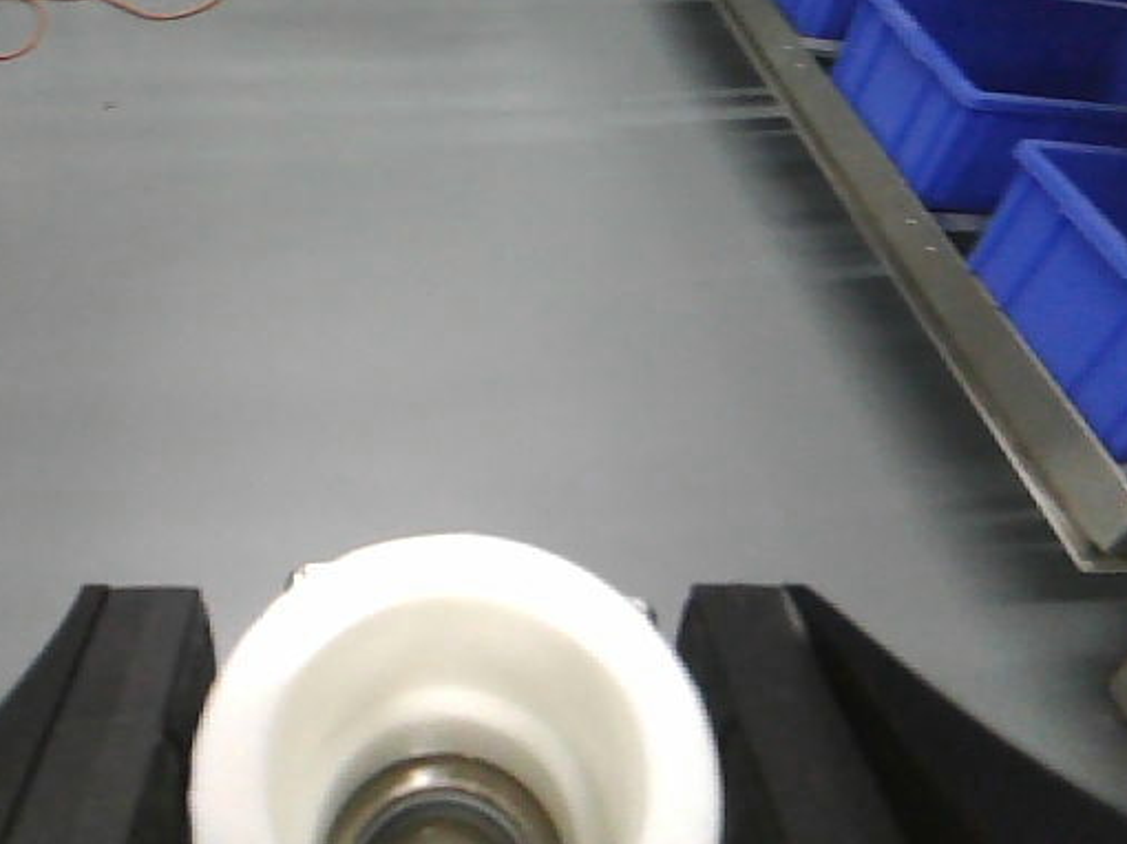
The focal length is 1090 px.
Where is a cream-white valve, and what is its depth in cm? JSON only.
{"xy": [456, 739], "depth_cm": 11.7}
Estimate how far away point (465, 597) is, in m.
0.113
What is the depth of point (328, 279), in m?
1.791
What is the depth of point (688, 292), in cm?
179.9
